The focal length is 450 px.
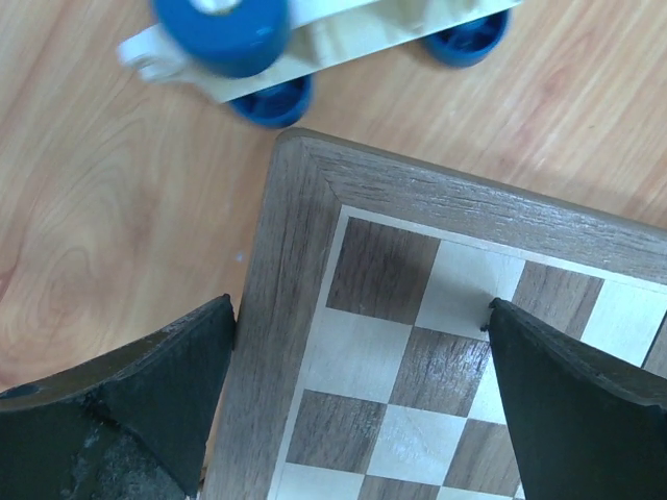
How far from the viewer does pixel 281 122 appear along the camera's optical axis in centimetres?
14.6

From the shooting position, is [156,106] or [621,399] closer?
[621,399]

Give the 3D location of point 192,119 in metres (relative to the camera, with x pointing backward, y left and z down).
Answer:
(-0.152, 0.046, -0.043)

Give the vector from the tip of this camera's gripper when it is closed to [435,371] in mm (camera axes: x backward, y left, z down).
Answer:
(-3, -25, 23)

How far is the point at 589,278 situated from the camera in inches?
5.68

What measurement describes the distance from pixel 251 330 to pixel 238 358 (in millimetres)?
11

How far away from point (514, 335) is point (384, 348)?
44 millimetres

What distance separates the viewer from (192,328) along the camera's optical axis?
0.114 meters

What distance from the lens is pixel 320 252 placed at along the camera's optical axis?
13.8cm

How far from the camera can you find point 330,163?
13.2cm

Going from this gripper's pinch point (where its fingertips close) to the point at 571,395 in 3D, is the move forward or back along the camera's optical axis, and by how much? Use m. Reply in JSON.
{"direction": "back", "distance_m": 0.062}

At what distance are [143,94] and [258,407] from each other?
0.359ft

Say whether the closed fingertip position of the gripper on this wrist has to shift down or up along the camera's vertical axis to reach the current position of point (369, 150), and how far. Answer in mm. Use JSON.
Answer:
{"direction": "up", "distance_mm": 48}

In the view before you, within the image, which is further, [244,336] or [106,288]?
[106,288]

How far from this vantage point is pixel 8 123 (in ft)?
0.495

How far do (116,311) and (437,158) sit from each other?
0.421ft

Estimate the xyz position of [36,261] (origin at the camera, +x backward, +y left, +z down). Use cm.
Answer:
(-16.3, 10.3, 0.4)

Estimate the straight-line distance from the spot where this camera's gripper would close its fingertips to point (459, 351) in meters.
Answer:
0.036

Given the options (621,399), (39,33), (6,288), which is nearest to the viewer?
(621,399)

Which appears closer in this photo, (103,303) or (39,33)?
(39,33)

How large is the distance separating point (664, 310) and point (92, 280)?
0.665 feet

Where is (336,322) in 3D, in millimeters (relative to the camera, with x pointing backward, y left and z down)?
(-144, -1, 23)

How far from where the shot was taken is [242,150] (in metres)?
0.155

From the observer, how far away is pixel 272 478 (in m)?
0.161

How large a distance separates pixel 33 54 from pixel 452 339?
160 millimetres

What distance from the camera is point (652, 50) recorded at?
14.9cm

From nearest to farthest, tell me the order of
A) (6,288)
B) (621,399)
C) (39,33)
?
(621,399) < (39,33) < (6,288)
